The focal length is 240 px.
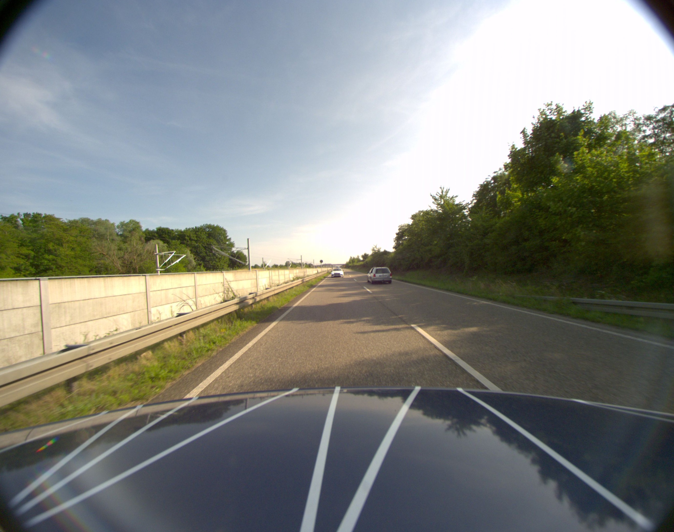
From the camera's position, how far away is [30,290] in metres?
8.98

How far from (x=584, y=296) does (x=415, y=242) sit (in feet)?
89.2

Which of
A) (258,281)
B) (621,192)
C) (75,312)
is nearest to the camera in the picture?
(621,192)

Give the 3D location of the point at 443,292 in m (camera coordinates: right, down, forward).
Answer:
(5.88, 1.34, 13.20)

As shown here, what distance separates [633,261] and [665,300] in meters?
1.79

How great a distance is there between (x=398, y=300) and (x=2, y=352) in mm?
14692

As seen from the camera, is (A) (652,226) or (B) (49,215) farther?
(B) (49,215)

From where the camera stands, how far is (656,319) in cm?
490

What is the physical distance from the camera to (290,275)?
56735 mm

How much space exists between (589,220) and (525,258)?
5021mm

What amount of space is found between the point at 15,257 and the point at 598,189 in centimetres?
8056

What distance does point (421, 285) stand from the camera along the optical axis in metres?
17.4

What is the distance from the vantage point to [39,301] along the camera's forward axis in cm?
920

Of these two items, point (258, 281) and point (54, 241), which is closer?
point (258, 281)

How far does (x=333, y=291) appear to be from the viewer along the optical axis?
16045mm

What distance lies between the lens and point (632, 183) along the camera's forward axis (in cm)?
923

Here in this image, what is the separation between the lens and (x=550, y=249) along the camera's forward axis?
37.5ft

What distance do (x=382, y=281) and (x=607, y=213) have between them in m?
11.3

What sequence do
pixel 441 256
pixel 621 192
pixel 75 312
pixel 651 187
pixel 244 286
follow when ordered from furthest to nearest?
pixel 244 286 → pixel 441 256 → pixel 75 312 → pixel 621 192 → pixel 651 187

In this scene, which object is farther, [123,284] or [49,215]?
[49,215]

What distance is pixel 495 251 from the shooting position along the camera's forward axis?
1545 cm

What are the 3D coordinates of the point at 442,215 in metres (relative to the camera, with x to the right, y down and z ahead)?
(10.14, -5.13, 23.04)

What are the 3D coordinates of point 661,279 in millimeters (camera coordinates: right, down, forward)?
(9605, 331, 7039)
